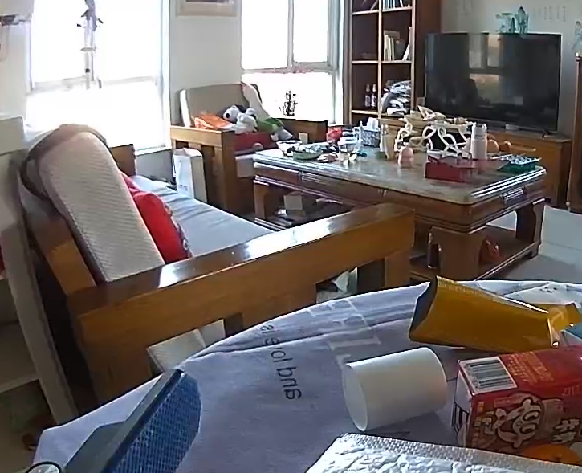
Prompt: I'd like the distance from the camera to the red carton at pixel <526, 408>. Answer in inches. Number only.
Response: 8.3

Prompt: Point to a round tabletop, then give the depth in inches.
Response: <265, 388>, 12.2 in

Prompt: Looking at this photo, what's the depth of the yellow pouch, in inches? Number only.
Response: 12.6

